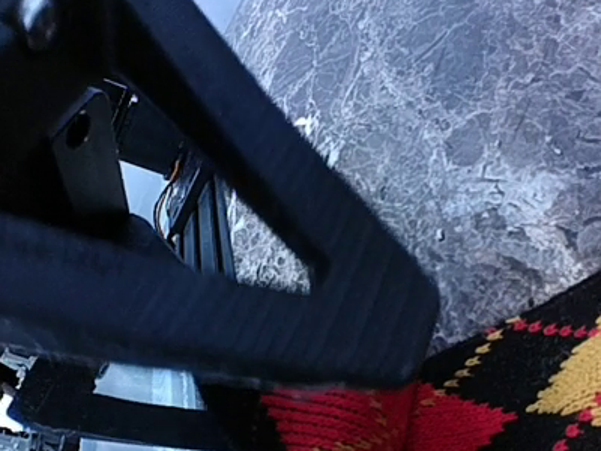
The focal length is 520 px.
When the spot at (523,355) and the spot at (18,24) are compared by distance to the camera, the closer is the spot at (18,24).
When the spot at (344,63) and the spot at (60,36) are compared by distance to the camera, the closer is the spot at (60,36).
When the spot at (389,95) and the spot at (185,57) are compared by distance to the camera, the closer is the spot at (185,57).
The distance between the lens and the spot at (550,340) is 0.08 m.
